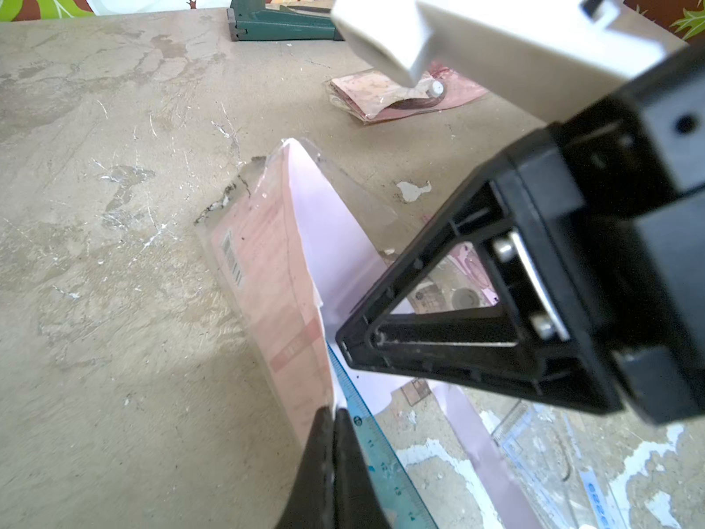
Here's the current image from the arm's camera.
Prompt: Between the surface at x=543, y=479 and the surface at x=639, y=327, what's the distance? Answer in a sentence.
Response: The vector from the surface at x=543, y=479 to the surface at x=639, y=327 has a length of 5.4 in.

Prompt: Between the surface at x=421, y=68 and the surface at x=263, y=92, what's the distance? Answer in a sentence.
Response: The vector from the surface at x=421, y=68 to the surface at x=263, y=92 has a length of 9.3 in.

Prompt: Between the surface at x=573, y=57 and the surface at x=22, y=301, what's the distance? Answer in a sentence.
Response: The vector from the surface at x=573, y=57 to the surface at x=22, y=301 has a length of 10.7 in.

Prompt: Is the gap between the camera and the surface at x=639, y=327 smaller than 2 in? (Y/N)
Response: N

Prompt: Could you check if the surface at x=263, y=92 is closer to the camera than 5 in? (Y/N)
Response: N

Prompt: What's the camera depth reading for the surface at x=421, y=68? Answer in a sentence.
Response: Relative to the camera, the surface at x=421, y=68 sits at a depth of 3.9 in.

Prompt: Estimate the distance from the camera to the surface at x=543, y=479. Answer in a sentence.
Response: In this image, the depth of the surface at x=543, y=479 is roughly 6.5 in.

